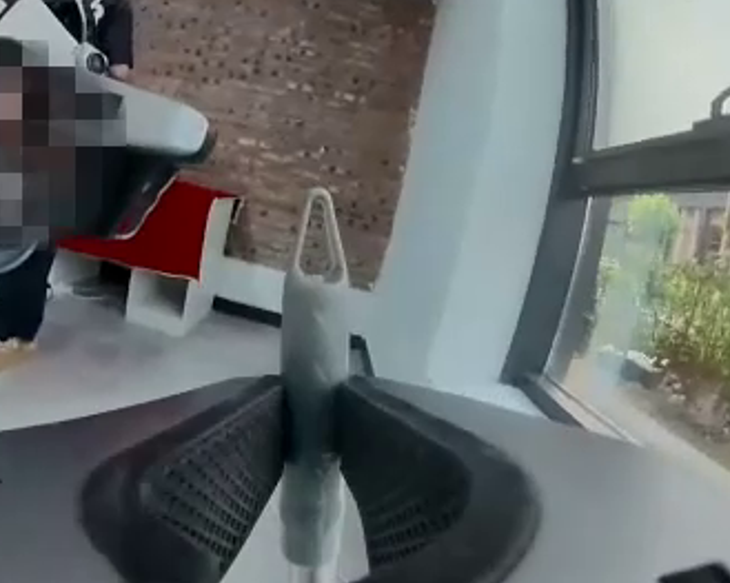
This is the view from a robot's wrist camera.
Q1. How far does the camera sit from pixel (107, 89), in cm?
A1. That's 11.6cm.

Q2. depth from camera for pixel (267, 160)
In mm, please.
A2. Its depth is about 1909mm.

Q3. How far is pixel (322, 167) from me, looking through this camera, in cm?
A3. Approximately 195.1cm.

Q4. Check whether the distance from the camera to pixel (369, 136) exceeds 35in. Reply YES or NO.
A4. YES

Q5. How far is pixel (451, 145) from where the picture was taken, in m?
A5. I'd say 1.176m.

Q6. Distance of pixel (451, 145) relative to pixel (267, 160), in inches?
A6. My estimate is 48.1in.

